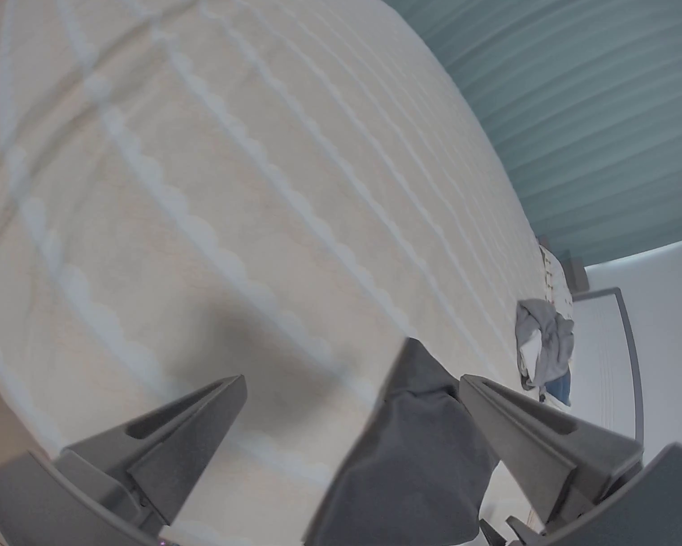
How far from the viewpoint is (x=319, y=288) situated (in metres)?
0.180

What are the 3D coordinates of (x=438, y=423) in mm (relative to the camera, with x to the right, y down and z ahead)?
(100, 157, 205)

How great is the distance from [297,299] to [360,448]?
130mm

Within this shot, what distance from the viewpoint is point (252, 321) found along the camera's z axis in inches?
5.69

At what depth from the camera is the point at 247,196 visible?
0.522ft

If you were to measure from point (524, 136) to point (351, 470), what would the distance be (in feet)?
5.485

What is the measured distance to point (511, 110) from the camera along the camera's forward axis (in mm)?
957

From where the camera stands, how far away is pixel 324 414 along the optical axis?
0.158 metres

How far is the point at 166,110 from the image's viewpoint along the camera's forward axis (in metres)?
0.127

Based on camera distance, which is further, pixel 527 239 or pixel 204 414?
pixel 527 239

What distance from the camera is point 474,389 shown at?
7.6 cm

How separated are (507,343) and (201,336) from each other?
1.779 ft

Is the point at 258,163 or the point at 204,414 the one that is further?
the point at 258,163

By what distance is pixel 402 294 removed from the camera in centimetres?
23.6

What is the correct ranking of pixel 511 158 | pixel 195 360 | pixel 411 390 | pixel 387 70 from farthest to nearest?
pixel 511 158, pixel 387 70, pixel 411 390, pixel 195 360

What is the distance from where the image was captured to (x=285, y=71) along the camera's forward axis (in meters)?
0.202

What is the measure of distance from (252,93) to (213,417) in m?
0.244

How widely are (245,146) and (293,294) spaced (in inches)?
4.82

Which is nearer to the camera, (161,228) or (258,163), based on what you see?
(161,228)

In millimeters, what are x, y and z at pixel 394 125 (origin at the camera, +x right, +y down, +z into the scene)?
(79, -223, 310)

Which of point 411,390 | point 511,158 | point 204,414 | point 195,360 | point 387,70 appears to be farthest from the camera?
point 511,158

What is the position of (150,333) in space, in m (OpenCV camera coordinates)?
(-0.105, 0.033, 0.106)

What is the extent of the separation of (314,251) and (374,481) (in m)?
0.199
